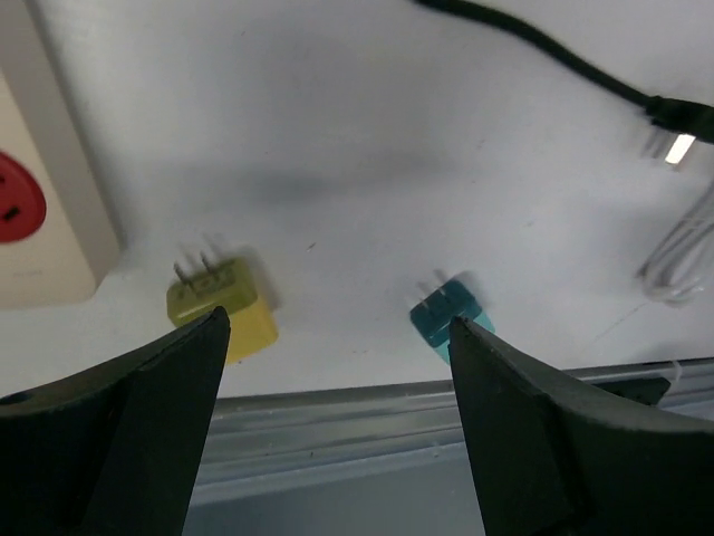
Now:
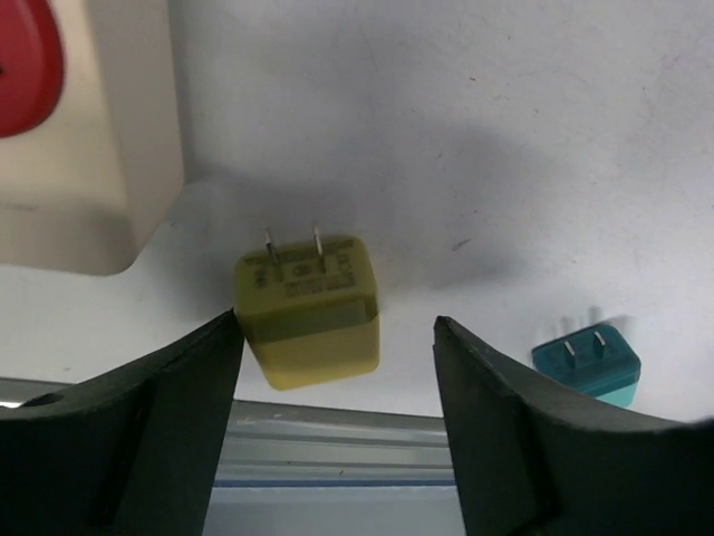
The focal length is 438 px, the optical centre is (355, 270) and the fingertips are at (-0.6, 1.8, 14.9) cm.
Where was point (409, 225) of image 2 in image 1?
[271, 242]
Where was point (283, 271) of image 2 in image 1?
[195, 286]
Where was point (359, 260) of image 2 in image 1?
[239, 269]
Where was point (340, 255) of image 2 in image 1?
[226, 269]
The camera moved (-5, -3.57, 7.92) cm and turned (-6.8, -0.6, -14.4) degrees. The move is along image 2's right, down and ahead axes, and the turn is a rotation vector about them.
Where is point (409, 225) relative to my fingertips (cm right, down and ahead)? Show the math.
Same point in image 1: (271, 242)
Lens distortion: small
Corrected for the turn = (271, 242) rotated by (6.8, 0.6, 14.4) degrees = (291, 170)
Disparity in x = 291 - 409 = -118 px
Pixels from centre = 291 - 355 = -64 px
Depth = (focal length · move right - pixels from centre · move ahead) / disparity = (438 · (-5) - (-64) · 7.92) / (-118) = (-2190 - (-506.88)) / (-118) = -1683.12 / (-118) = 14.3 cm
Right of the camera = (x - centre x) · depth / focal length = (409 - 355) · 14.3 / 438 = 1.8 cm
Down from the camera = (y - centre y) · depth / focal length = (225 - 270) · 14.3 / 438 = -1.5 cm
Offset = (right, down, depth) - fingertips = (1.8, -1.5, 14.3) - (-0.6, 1.8, 14.9) = (2.4, -3.3, -0.6) cm
Would the fingertips close on that exact spot? no
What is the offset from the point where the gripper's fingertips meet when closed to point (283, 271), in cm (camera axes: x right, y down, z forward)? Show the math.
Same point in image 1: (195, 286)
Lens distortion: small
Corrected for the turn = (195, 286) rotated by (6.8, 0.6, 14.4) degrees = (206, 195)
Disparity in x = 206 - 283 = -77 px
Pixels from centre = 206 - 355 = -149 px
Depth = (focal length · move right - pixels from centre · move ahead) / disparity = (438 · (-5) - (-149) · 7.92) / (-77) = (-2190 - (-1180.08)) / (-77) = -1009.92 / (-77) = 13.1 cm
Right of the camera = (x - centre x) · depth / focal length = (283 - 355) · 13.1 / 438 = -2.2 cm
Down from the camera = (y - centre y) · depth / focal length = (271 - 270) · 13.1 / 438 = 0.0 cm
Offset = (right, down, depth) - fingertips = (-2.2, 0.0, 13.1) - (-0.6, 1.8, 14.9) = (-1.6, -1.8, -1.8) cm
Would the fingertips close on that exact spot? no
